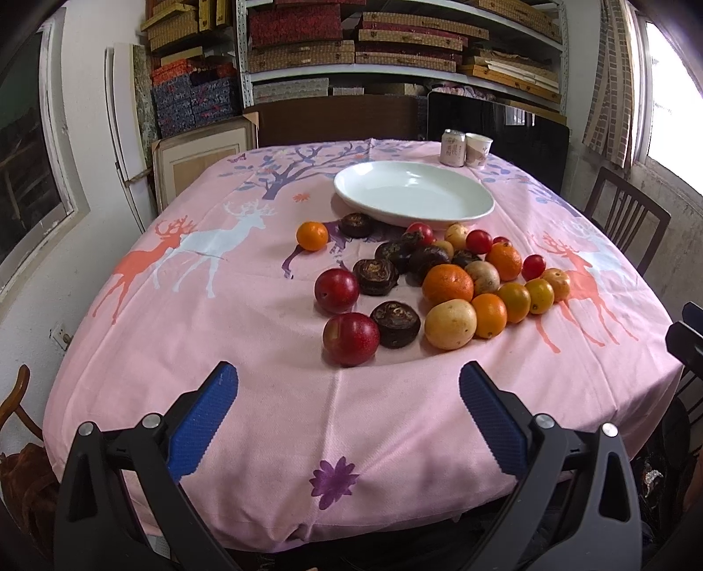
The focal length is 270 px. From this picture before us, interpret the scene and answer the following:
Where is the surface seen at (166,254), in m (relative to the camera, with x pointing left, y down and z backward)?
(0.245, -0.048, -0.304)

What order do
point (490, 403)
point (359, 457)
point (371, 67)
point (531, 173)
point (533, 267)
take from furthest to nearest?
point (531, 173)
point (371, 67)
point (533, 267)
point (359, 457)
point (490, 403)

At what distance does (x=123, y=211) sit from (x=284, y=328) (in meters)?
1.459

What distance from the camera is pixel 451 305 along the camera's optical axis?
0.190 meters

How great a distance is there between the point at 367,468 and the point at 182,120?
1784mm

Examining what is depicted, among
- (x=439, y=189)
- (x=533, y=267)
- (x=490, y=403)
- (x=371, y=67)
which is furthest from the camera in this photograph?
(x=371, y=67)

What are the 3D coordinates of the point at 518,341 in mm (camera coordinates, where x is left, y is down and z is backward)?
(-146, 45, -194)

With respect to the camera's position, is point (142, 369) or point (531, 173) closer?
point (142, 369)

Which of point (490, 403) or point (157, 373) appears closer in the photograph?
point (490, 403)

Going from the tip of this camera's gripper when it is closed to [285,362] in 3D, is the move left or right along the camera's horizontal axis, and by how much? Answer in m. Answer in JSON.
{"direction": "left", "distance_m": 0.046}

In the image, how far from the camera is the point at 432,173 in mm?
469

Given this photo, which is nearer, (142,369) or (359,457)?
(359,457)

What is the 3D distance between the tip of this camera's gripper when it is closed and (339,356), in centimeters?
5.2

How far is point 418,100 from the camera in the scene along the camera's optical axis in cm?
111.6

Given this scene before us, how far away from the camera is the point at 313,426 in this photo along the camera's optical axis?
14.8cm

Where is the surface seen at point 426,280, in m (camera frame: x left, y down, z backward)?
(-0.067, -0.008, -0.222)

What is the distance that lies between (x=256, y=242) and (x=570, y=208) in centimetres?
60.4

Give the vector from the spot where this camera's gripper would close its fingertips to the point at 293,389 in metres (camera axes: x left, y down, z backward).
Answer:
(0.036, 0.033, -0.042)

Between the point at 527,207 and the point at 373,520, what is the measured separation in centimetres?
50.8

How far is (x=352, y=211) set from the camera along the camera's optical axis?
0.384 metres

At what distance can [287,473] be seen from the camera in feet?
0.413

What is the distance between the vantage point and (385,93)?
1.173 m

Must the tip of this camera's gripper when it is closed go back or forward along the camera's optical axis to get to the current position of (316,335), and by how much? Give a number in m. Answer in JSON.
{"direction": "forward", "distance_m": 0.085}

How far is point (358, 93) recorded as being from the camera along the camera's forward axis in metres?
1.150

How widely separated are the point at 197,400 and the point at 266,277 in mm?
208

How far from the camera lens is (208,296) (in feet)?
0.809

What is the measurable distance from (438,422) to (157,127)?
6.260 ft
